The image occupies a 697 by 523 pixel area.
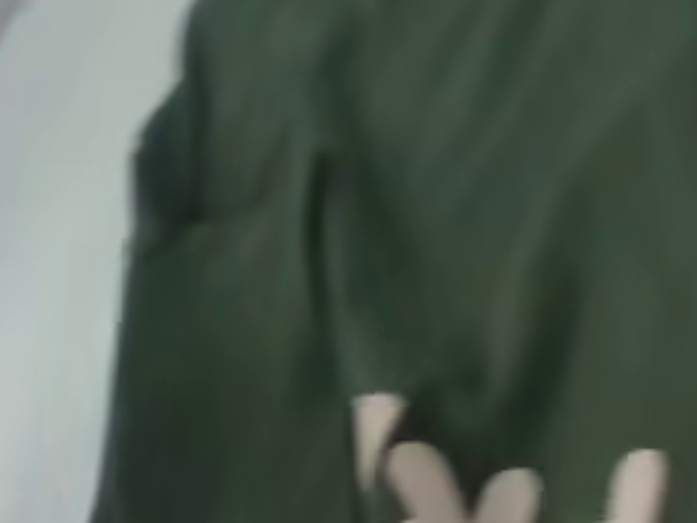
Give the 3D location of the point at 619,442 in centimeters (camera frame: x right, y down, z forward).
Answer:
(5.7, 3.8, 33.3)

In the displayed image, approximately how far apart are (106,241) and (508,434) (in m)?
0.34

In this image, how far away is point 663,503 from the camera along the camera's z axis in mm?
313

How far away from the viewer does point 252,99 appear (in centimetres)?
58.2

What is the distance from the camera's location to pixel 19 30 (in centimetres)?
94.7

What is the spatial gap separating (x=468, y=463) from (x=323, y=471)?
6.8 centimetres

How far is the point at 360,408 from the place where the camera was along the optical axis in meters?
0.39

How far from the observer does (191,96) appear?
2.041 ft

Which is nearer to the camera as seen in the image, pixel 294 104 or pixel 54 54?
pixel 294 104

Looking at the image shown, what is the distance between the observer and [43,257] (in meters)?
0.73

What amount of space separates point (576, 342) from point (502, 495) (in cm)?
3.9

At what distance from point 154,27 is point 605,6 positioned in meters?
0.36

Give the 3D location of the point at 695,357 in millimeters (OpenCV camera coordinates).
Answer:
(70, 20, 323)

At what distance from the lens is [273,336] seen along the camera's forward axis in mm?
472

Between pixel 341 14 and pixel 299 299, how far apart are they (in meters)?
0.12

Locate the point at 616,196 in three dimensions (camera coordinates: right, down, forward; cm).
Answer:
(6.2, -1.5, 37.1)

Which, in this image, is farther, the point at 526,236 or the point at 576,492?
the point at 526,236

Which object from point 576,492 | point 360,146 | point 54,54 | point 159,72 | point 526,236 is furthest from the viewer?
point 54,54

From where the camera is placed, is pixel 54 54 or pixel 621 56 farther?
pixel 54 54

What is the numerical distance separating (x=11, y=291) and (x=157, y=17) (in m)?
0.14

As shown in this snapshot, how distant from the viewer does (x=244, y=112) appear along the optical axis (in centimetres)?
58.3

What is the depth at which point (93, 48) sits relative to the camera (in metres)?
0.80

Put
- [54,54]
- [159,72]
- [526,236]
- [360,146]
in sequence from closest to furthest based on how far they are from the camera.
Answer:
[526,236] → [360,146] → [159,72] → [54,54]
